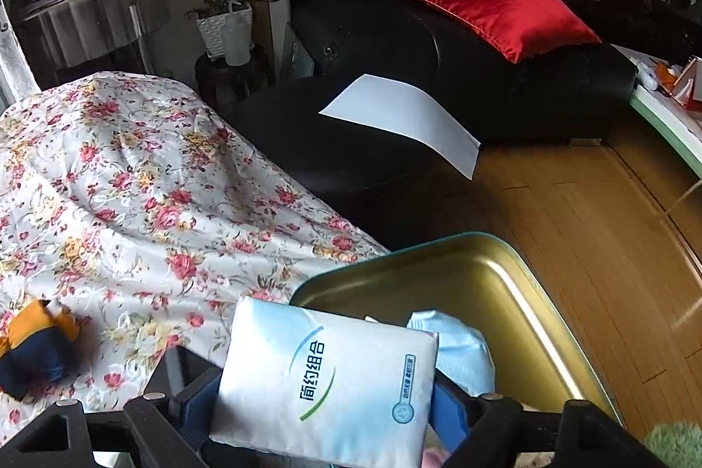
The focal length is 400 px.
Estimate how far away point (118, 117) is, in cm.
42.6
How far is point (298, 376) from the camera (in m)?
0.112
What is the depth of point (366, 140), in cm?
54.7
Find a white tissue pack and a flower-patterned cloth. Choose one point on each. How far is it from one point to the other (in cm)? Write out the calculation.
White tissue pack: pixel (311, 384), depth ≈ 11.2 cm
Flower-patterned cloth: pixel (111, 197), depth ≈ 36.0 cm
Offset across the image ≈ 24.1 cm
Depth offset = 36.0 - 11.2 = 24.8 cm
Distance = √(offset across the image² + depth offset²) = √(24.1² + 24.8²) = 34.6 cm
